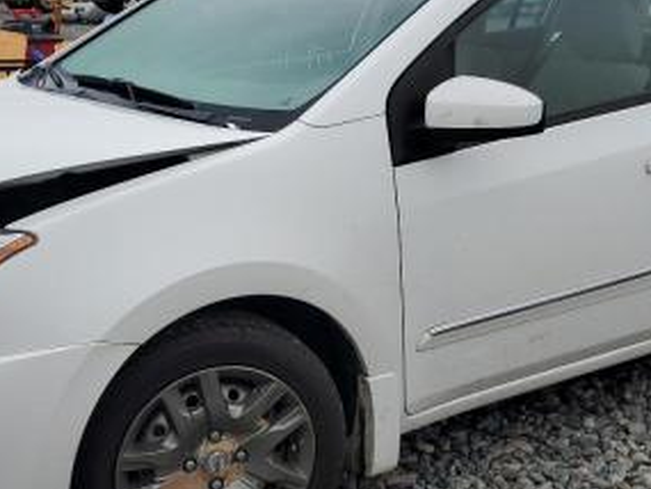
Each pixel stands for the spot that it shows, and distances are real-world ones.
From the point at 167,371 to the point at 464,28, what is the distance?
1.25 meters

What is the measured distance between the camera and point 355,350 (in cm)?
297

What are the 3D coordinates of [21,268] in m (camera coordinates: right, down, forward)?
(-0.65, 0.05, 2.49)

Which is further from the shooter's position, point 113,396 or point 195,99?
point 195,99

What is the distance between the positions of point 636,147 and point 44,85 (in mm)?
1843

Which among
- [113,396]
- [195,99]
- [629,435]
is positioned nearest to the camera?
[113,396]

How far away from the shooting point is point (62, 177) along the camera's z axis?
268 centimetres

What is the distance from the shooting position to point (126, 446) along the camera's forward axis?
8.74 ft

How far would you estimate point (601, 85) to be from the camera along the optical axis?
11.4 feet

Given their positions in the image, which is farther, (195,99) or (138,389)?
(195,99)

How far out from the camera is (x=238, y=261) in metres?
2.69

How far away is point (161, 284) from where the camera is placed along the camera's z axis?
2592 mm

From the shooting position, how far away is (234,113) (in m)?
3.05

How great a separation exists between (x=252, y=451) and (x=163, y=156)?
742mm

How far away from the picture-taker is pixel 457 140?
3021mm

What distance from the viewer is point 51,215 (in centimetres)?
258

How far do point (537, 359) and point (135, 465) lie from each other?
4.16 ft

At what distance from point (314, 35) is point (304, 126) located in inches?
20.2

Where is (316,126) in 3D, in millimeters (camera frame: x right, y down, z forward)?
(-23, -292, 2908)

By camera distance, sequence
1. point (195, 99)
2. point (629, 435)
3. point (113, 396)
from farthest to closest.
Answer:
1. point (629, 435)
2. point (195, 99)
3. point (113, 396)

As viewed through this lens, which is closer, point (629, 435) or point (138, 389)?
point (138, 389)

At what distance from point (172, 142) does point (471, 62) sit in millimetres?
898

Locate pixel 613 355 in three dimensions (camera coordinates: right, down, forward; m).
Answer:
(0.89, 0.34, 3.58)
